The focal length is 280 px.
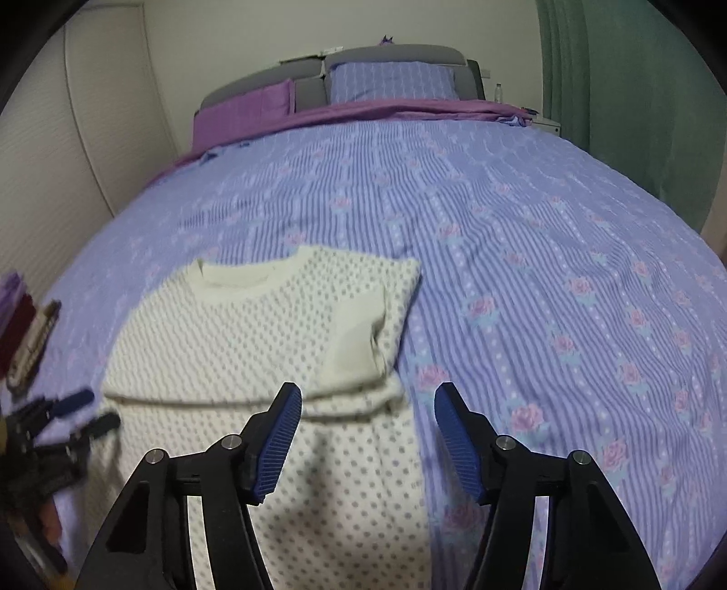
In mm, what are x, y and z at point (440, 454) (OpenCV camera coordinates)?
(40, 76, 132)

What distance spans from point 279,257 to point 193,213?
24.9cm

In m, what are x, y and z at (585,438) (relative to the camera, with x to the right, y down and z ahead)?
(0.129, 0.074, 0.113)

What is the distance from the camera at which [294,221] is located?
0.286m

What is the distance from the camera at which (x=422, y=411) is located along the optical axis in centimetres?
14.8

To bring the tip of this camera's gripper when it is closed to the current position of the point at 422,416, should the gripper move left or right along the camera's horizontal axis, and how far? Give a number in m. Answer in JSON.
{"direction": "right", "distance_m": 0.031}

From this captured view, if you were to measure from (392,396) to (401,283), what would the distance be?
8.5cm

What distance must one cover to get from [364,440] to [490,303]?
0.126 metres

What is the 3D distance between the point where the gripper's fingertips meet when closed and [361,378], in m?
0.018

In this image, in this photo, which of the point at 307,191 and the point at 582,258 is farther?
the point at 307,191

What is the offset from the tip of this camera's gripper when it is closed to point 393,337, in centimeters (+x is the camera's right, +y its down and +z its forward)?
(1.5, -2.2, 3.4)

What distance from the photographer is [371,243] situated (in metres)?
0.243

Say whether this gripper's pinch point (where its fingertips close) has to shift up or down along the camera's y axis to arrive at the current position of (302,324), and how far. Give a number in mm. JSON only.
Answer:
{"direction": "up", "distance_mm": 28}

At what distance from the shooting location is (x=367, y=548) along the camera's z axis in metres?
0.103

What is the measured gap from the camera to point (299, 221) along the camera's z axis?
0.284 metres

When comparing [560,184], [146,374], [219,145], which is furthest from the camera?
[219,145]

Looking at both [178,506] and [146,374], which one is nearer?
[178,506]

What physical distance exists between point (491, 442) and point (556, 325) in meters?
0.138

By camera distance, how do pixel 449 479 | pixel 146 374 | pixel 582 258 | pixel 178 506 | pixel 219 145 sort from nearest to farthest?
pixel 178 506 → pixel 449 479 → pixel 146 374 → pixel 582 258 → pixel 219 145

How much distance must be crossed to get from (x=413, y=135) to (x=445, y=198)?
29.4 cm

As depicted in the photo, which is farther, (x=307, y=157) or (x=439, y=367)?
(x=307, y=157)

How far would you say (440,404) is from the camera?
0.109 meters

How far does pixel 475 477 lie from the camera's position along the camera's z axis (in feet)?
0.212

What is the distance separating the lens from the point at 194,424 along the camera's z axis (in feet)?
0.503

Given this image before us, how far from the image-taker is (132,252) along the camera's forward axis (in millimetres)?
351

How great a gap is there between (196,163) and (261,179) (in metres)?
0.749

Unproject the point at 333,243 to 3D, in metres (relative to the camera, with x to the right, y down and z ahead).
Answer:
(-0.030, -0.063, 0.252)
